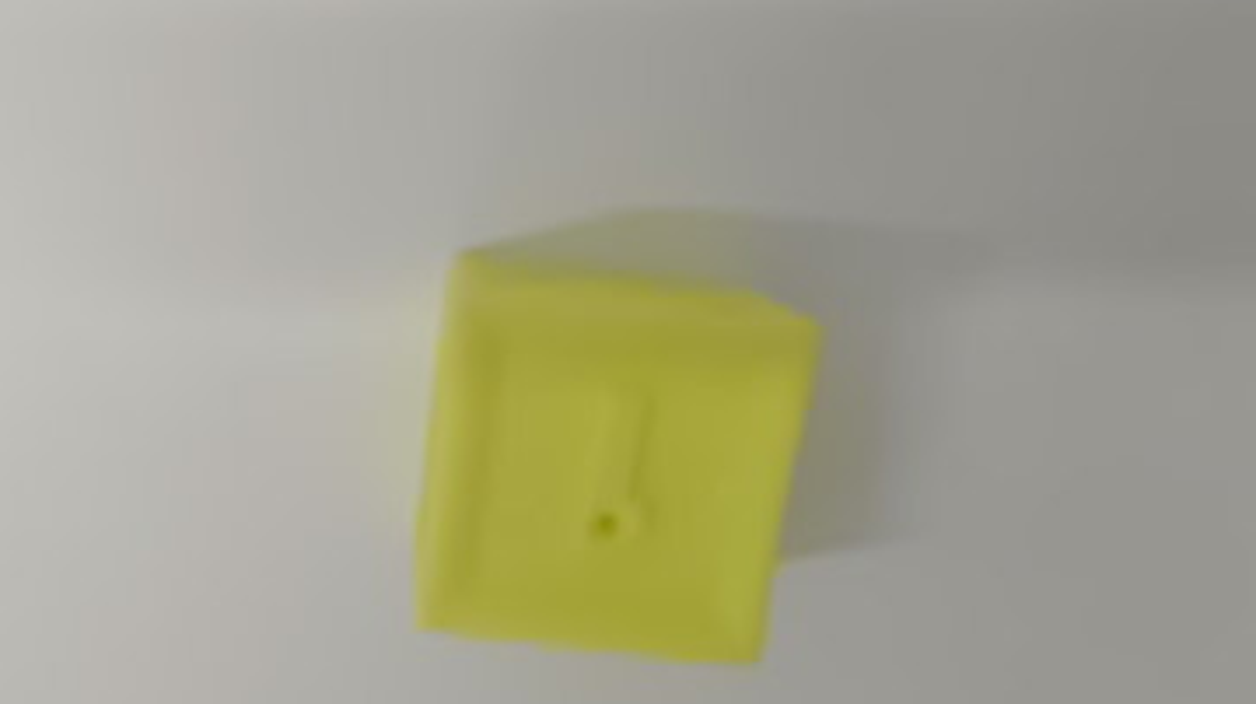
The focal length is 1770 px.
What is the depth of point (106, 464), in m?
0.32
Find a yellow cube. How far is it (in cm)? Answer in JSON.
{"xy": [621, 411], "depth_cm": 26.9}
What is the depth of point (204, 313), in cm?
31.4
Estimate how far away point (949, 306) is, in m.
0.32
